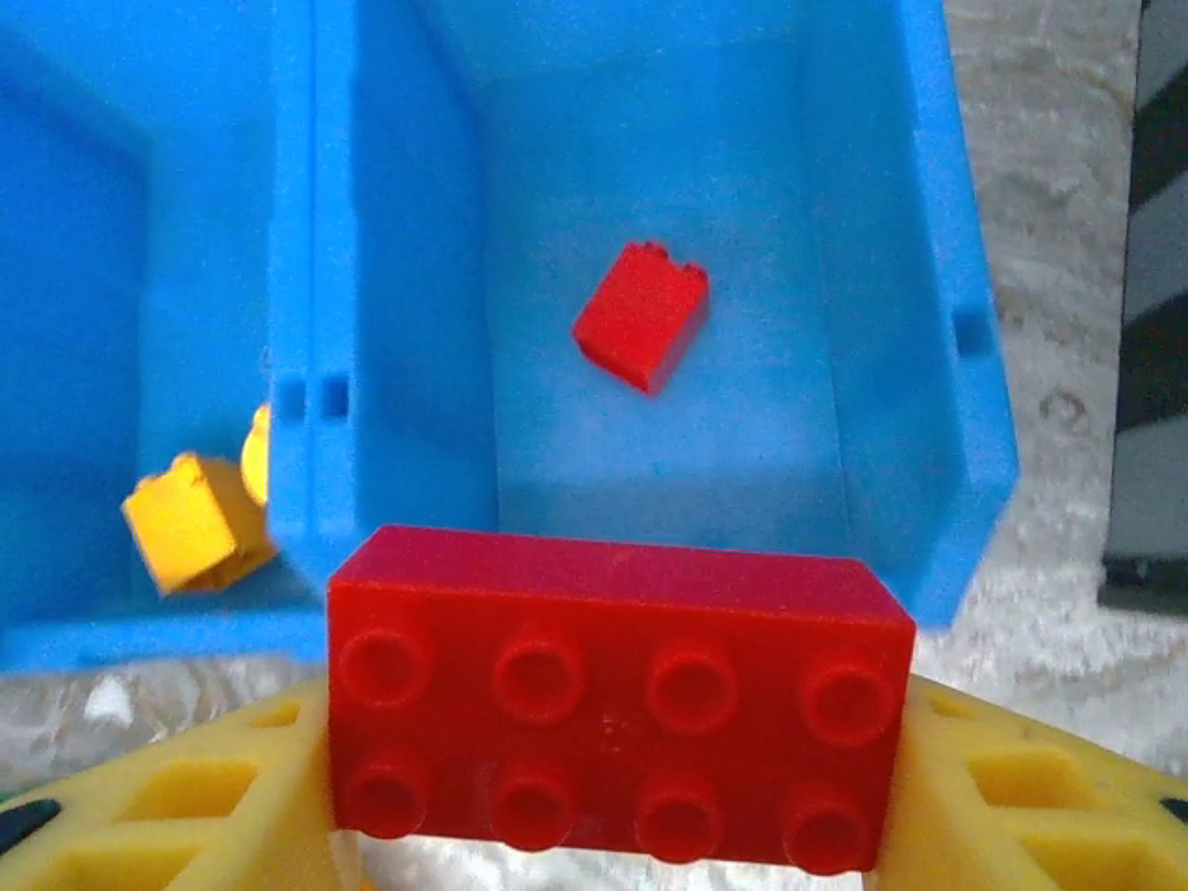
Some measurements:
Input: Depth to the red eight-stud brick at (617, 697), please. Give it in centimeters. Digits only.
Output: 7.3
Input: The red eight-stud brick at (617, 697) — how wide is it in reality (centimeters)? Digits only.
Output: 3.3
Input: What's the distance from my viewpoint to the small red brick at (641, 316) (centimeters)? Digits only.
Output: 24.1
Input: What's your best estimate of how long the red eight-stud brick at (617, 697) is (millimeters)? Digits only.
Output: 58
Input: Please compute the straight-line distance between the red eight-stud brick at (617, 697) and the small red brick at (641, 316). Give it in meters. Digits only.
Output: 0.181
